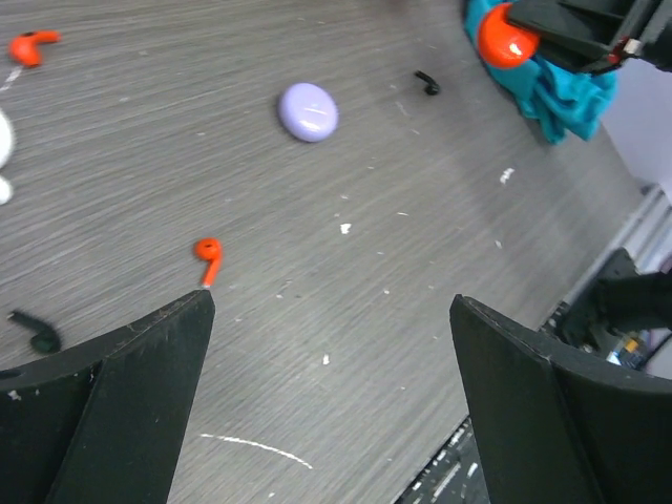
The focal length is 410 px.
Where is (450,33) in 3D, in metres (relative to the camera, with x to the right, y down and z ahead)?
(0.136, -0.262, 0.485)

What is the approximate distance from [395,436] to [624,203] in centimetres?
50.7

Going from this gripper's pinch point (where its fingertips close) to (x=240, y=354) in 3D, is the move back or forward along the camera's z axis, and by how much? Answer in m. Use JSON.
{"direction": "forward", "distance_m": 0.122}

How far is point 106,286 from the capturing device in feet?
0.800

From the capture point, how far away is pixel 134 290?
25.1 cm

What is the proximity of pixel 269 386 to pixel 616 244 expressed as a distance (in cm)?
51.0

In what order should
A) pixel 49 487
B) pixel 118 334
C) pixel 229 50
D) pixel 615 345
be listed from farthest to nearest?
1. pixel 615 345
2. pixel 229 50
3. pixel 118 334
4. pixel 49 487

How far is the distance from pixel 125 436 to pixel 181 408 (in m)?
0.032

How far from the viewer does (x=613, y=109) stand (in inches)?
24.76

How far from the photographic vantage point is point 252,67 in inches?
13.18

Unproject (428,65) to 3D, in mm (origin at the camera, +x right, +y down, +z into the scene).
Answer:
(101, -206, 448)

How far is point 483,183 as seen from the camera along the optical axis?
0.441 meters

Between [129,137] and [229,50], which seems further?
[229,50]

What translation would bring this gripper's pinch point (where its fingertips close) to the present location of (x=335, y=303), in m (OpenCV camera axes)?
(0.002, 0.022, 0.167)

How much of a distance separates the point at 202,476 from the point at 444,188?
0.319 metres

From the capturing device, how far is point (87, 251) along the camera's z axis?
24.4 centimetres

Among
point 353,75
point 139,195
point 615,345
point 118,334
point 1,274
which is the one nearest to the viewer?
point 118,334

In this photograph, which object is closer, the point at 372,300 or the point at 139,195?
the point at 139,195

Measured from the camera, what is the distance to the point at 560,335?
0.432 m

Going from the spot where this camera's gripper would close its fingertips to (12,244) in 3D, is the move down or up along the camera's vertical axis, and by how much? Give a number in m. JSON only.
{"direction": "up", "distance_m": 0.022}

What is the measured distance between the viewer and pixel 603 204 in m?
0.555

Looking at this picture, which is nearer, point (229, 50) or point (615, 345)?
point (229, 50)

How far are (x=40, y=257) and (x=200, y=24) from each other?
0.697 feet

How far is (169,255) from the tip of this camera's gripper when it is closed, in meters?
0.158

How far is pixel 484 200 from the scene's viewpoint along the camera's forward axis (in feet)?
1.428

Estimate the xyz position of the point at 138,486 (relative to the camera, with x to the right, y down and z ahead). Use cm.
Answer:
(-4.6, 5.4, 9.4)

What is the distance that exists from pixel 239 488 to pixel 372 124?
31.1 centimetres
